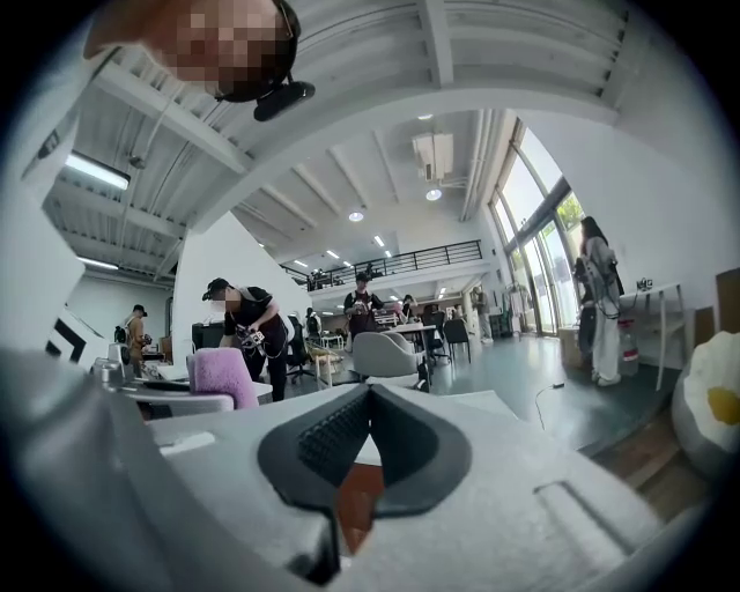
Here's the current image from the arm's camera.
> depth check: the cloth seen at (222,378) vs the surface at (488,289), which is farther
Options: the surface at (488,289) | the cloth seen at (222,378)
the surface at (488,289)
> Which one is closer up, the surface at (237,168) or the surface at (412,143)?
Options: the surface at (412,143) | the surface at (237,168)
the surface at (237,168)
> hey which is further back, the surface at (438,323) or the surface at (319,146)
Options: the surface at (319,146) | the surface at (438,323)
the surface at (438,323)
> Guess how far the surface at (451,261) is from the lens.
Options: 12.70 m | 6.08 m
6.08 m
